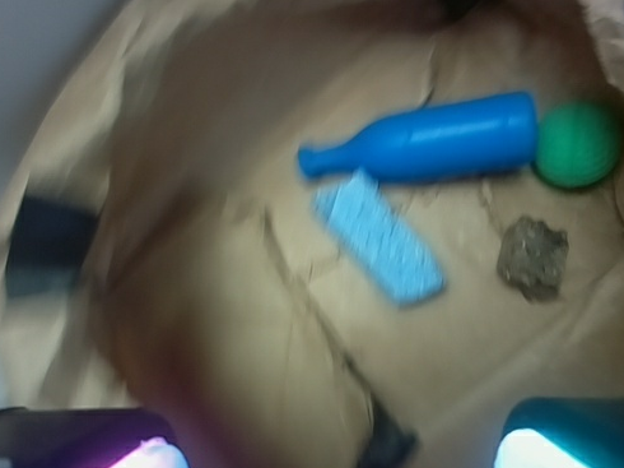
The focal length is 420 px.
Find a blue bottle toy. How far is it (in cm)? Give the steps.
Pixel: (434, 140)
Endpoints: (298, 161), (537, 128)
Size in the image = √((537 − 298)² + (161 − 128)²) = 241 px
Physical size ≈ 11.0 cm
Distance from the camera = focal length × physical size ÷ size in the image = 420 × 11.0 ÷ 241 = 19.2 cm
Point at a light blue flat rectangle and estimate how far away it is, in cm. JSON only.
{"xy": [378, 240], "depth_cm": 19.3}
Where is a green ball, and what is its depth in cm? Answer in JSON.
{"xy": [578, 144], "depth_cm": 18.5}
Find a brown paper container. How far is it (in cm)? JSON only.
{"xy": [199, 167], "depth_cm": 21.8}
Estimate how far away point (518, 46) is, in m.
0.206
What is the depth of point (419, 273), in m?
0.191
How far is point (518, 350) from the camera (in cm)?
20.7
